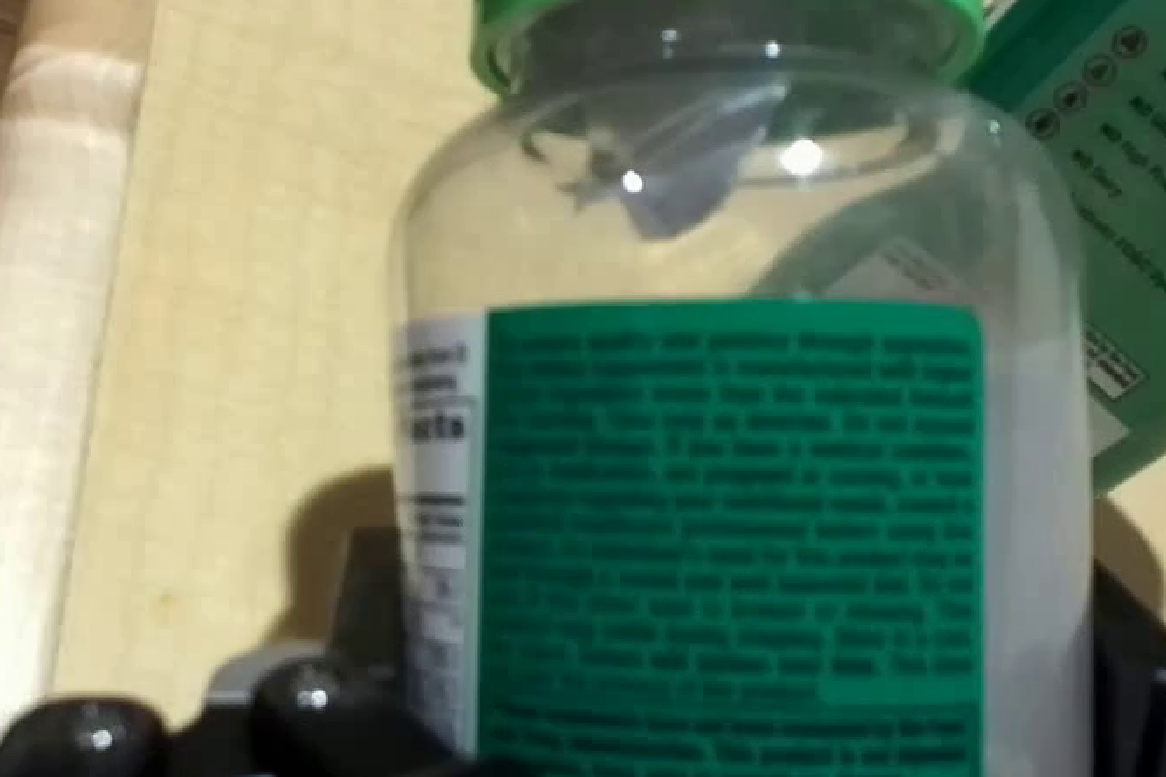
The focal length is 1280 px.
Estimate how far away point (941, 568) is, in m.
0.11
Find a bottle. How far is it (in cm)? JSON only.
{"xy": [742, 428], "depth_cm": 11.0}
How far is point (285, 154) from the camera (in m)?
0.29
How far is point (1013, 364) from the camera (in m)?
0.12
